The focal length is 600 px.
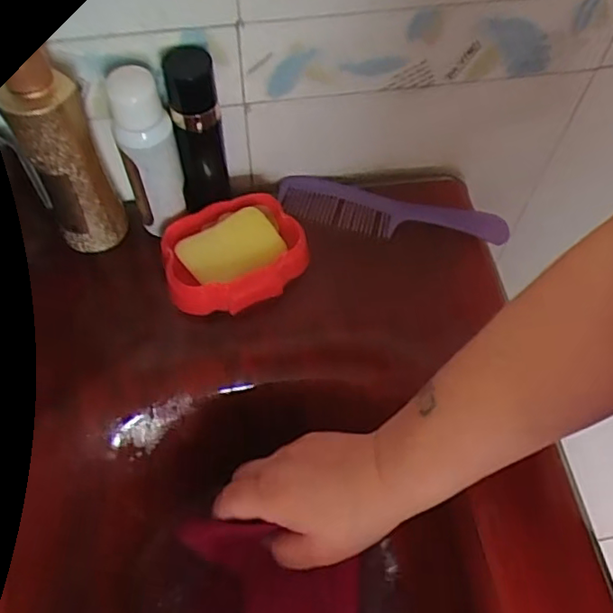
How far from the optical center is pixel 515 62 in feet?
1.601

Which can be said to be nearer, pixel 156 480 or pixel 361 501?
pixel 361 501

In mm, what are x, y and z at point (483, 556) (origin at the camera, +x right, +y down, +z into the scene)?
(135, 191, 461)

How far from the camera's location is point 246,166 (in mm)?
544

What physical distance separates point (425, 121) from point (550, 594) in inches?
15.54

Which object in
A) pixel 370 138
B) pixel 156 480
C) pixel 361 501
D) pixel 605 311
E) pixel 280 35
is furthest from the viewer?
pixel 370 138

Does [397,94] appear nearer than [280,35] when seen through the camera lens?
No

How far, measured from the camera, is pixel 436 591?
456mm

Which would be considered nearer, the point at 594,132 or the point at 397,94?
the point at 397,94

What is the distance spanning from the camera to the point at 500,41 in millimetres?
467

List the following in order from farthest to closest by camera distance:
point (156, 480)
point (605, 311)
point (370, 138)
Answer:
point (370, 138) > point (156, 480) > point (605, 311)

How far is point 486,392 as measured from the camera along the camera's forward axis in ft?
1.157

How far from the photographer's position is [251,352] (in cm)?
49.9

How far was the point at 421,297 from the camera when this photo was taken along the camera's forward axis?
20.58 inches

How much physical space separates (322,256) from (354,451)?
18.8cm

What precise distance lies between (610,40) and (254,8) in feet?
1.051

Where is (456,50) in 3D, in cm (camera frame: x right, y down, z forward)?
(11.7, -20.0, 47.2)

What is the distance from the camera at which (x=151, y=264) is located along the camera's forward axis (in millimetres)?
546

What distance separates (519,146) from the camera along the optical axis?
57.5 centimetres

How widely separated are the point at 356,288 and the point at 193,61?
8.82 inches

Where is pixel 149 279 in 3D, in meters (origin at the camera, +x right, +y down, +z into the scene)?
(-0.143, -0.025, 0.548)

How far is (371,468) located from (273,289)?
0.175 m

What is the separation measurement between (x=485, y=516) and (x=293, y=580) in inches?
6.12
